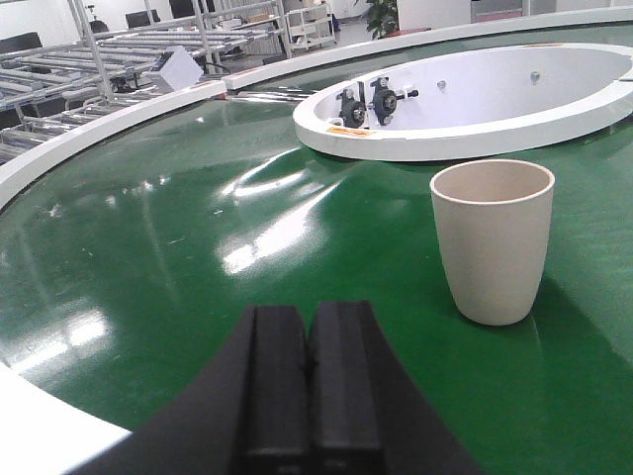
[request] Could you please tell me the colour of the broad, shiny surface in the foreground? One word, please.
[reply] Green
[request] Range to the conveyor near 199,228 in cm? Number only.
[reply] 59
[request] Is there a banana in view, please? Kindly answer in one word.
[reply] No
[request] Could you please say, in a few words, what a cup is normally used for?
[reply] Holding drinks
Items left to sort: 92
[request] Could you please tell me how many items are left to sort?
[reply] There are 92 items left to sort.
